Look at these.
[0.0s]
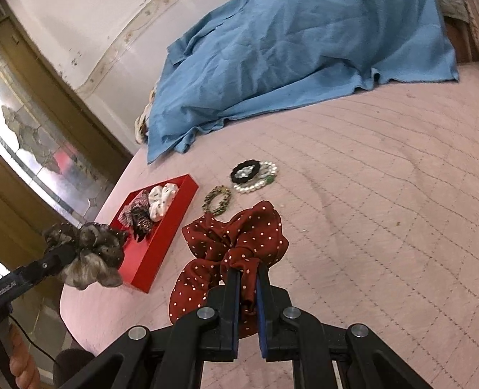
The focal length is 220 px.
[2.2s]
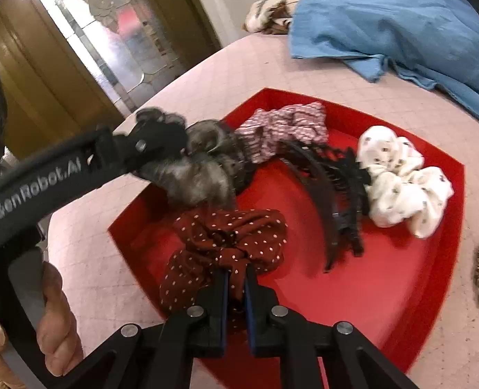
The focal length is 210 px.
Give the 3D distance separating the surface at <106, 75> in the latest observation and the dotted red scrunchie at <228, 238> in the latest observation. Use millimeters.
Approximately 844 mm
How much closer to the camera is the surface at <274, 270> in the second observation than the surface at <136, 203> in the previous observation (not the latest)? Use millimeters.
347 mm
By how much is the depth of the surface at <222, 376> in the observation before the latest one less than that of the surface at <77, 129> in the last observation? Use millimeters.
440 mm
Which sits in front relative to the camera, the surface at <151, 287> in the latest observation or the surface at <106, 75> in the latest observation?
The surface at <151, 287> in the latest observation
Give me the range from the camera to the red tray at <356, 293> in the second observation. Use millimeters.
Approximately 113 mm
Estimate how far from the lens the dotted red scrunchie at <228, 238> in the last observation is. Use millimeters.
Approximately 130 mm
